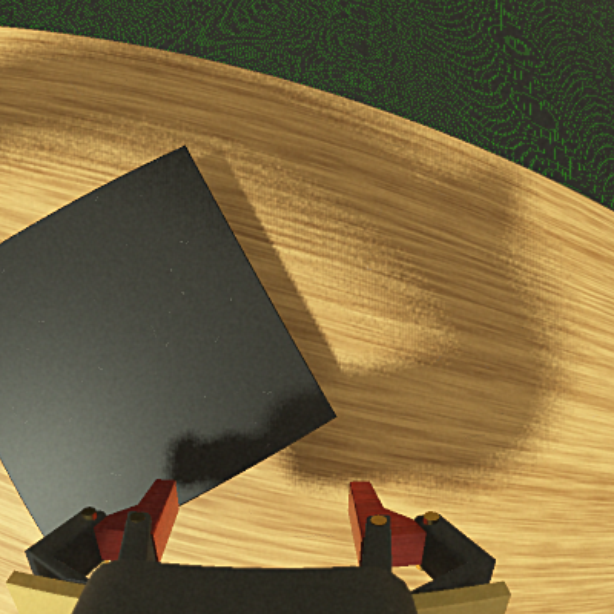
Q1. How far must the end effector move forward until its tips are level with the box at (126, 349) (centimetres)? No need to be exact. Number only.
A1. 4

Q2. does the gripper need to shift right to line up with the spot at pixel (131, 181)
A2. no

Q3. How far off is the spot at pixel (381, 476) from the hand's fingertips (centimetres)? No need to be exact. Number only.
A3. 9

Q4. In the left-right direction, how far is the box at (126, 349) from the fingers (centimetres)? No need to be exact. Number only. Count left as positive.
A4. 5

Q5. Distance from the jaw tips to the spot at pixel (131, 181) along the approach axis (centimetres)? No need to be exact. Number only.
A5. 6

